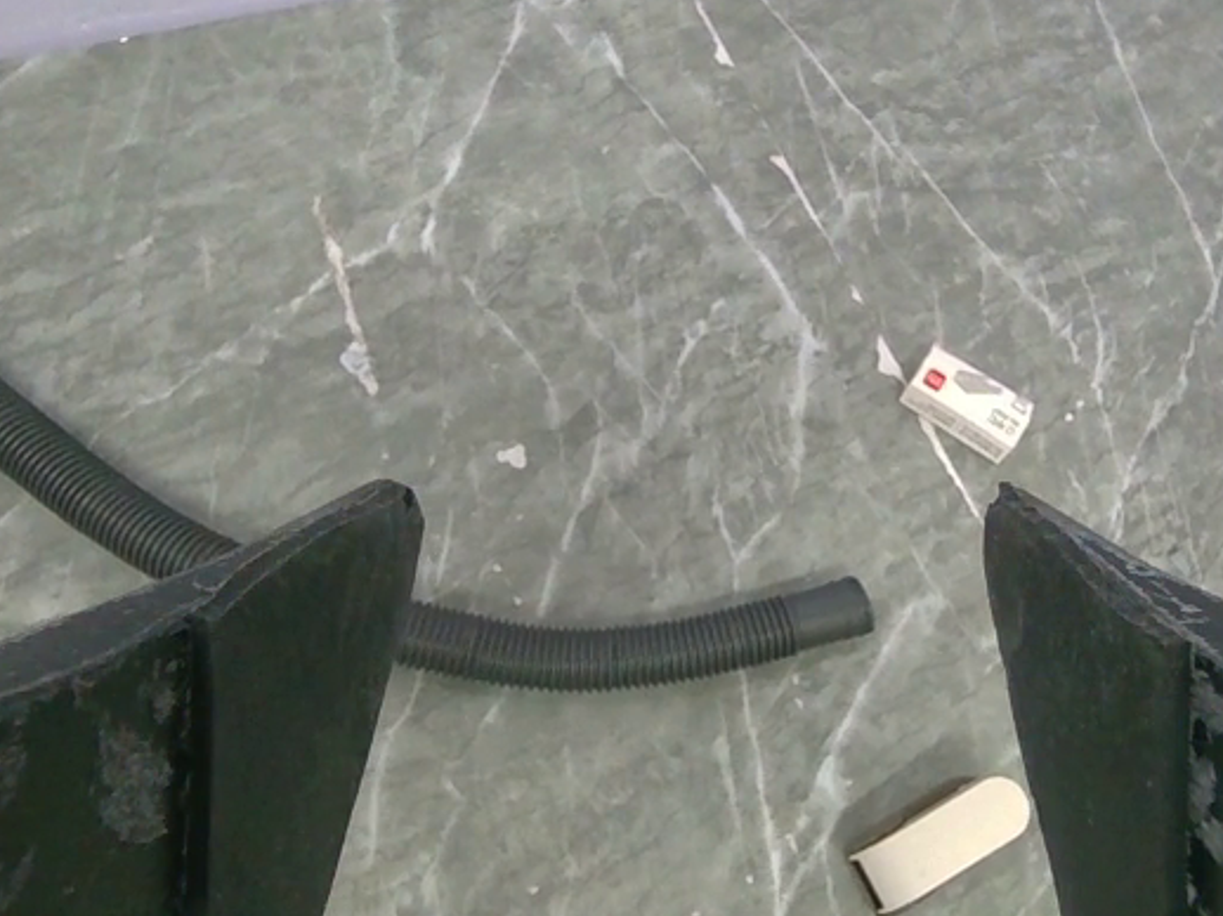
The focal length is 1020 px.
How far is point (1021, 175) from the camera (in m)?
0.549
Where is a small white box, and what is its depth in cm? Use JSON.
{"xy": [950, 397], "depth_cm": 45.9}
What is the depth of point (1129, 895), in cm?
9.3
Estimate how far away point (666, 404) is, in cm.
45.5
